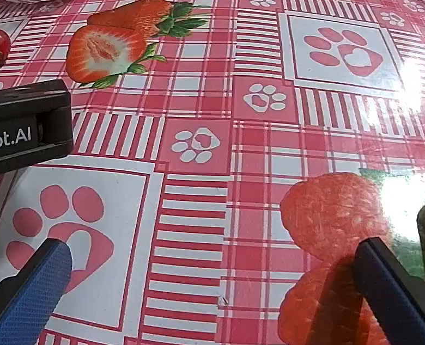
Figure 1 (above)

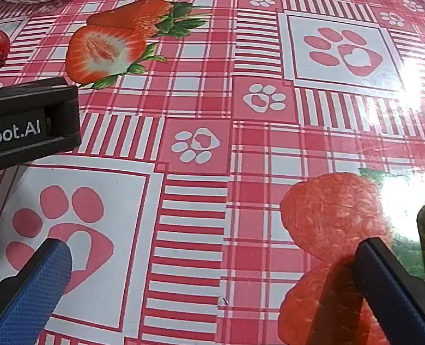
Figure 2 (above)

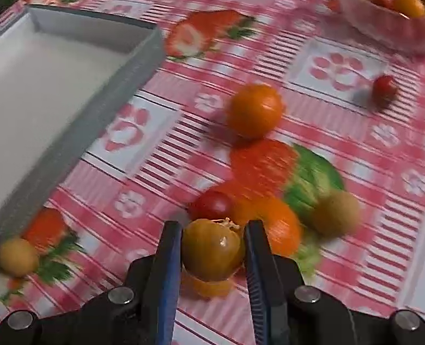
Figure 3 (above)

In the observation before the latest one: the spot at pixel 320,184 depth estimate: 13.1 centimeters
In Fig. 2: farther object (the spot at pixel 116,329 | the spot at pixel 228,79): the spot at pixel 228,79
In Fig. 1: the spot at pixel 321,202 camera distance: 12.7 centimeters
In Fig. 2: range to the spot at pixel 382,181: 13.1 centimeters
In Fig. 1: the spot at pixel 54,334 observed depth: 9.9 centimeters
